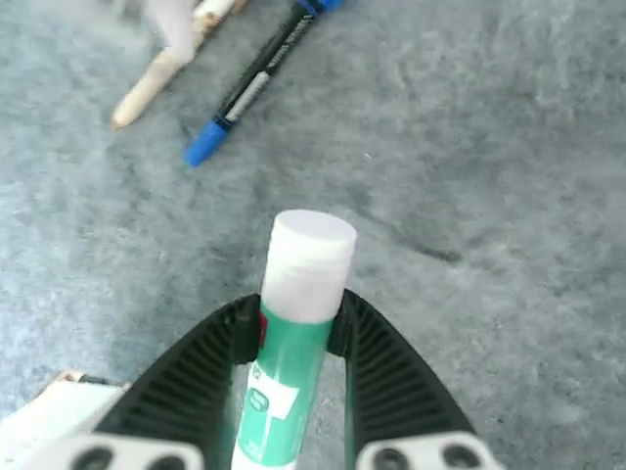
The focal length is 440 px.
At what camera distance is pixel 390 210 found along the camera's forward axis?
223mm

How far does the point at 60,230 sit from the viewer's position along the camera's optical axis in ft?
0.845

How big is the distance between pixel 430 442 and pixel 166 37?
22.4 centimetres

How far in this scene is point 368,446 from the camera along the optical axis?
81 mm

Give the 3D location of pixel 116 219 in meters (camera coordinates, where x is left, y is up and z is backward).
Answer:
(0.116, 0.009, -0.250)

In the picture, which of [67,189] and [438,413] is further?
[67,189]

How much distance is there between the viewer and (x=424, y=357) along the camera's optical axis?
0.232 m

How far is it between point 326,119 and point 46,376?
0.755 ft

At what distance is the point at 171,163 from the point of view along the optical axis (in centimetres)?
24.0

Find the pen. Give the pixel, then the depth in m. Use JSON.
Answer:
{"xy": [259, 83], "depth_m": 0.221}

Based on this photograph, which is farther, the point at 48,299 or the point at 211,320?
the point at 48,299

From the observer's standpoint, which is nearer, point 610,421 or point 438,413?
point 438,413

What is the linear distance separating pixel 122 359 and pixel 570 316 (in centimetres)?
24.6

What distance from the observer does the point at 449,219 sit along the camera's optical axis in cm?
22.0

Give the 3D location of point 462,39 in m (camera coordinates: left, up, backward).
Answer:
(-0.065, 0.092, -0.207)

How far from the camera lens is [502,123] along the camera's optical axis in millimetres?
210

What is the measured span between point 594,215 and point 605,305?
4.4 cm

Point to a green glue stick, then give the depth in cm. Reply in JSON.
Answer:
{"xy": [303, 263], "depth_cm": 11.6}

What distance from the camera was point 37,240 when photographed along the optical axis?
261mm
